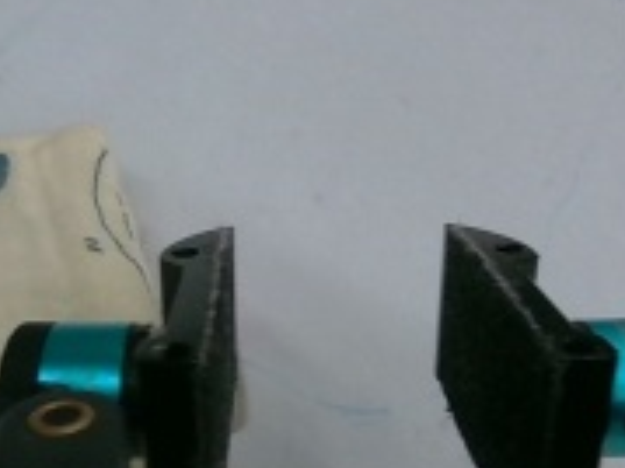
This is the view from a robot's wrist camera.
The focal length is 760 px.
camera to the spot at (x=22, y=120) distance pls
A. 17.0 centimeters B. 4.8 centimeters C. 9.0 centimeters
A
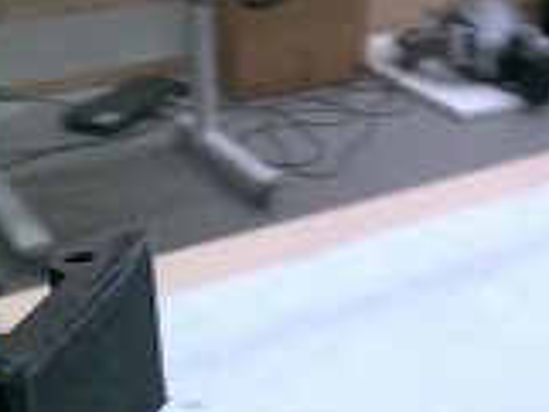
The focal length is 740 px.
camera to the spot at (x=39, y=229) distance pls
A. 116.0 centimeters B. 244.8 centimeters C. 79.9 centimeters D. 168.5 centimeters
D
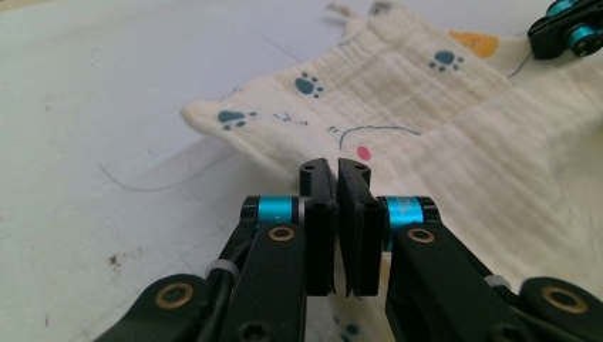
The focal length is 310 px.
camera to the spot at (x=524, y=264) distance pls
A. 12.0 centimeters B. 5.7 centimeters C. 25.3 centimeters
A
